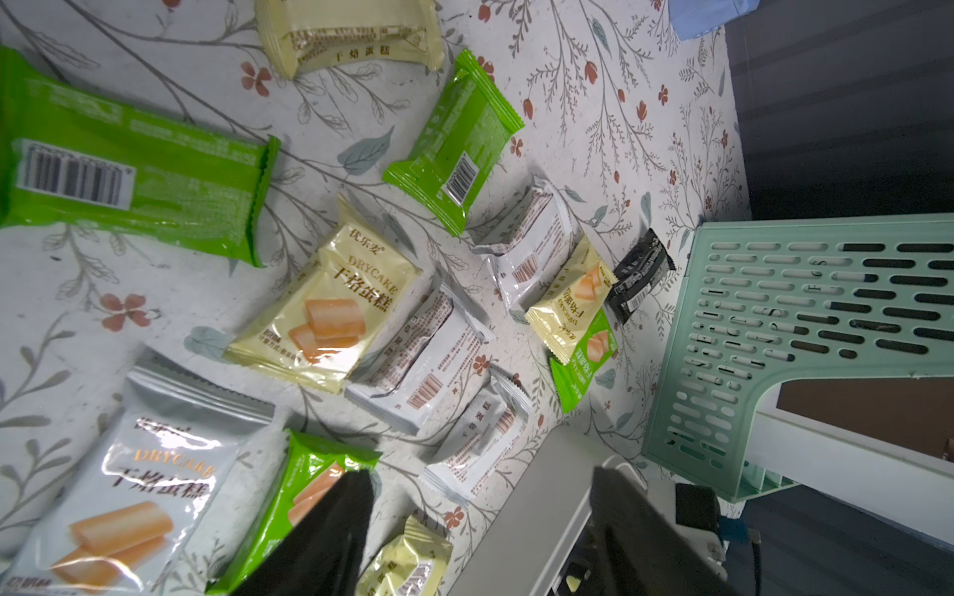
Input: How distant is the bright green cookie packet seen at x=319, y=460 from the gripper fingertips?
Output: about 0.108 m
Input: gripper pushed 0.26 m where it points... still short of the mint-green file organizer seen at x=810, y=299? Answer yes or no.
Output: no
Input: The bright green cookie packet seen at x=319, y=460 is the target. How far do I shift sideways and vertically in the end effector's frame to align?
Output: 0.078 m left / 0.055 m down
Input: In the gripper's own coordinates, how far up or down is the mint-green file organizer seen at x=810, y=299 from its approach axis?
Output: 0.049 m down
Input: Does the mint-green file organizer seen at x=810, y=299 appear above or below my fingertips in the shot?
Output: above
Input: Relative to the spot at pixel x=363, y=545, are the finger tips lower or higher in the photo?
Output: higher
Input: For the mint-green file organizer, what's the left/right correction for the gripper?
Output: 0.302 m right
